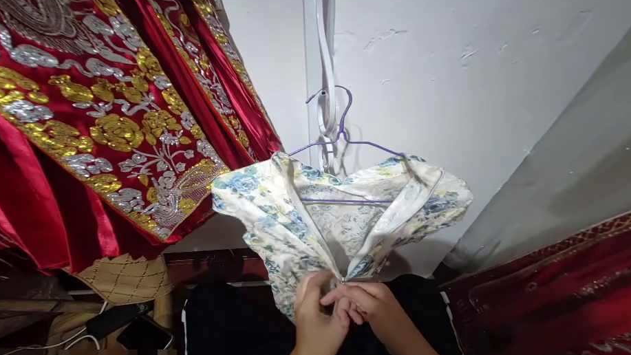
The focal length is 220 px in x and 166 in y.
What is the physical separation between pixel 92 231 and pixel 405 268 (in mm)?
1023

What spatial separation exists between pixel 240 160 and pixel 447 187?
36.0 centimetres

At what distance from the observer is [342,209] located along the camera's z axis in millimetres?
392

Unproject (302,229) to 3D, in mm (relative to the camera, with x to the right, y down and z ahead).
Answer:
(-20, 102, 319)

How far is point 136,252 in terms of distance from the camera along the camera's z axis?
12.01 inches

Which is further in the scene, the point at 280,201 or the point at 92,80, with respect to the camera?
the point at 280,201

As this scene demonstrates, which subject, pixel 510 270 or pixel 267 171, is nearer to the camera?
pixel 267 171

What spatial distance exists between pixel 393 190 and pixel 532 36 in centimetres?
35.1

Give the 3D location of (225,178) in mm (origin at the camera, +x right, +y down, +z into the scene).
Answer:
(-145, 2, 330)

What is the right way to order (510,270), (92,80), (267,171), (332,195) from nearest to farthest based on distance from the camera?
(92,80) < (267,171) < (332,195) < (510,270)

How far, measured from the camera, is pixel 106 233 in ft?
0.709

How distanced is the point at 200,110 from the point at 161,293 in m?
0.524

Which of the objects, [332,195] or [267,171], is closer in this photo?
[267,171]

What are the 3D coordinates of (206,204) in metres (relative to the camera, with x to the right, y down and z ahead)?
(-0.194, 0.064, 0.360)

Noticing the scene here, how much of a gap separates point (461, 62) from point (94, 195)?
0.563 metres

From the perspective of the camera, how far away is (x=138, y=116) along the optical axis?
222mm

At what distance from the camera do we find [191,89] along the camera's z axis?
0.999 ft

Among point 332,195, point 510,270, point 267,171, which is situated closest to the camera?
point 267,171

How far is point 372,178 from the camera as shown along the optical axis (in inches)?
14.33

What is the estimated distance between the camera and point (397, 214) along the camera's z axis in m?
0.324

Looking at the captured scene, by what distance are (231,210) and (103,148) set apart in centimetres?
20.4

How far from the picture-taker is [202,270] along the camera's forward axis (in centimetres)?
111.5

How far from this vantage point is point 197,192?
322mm
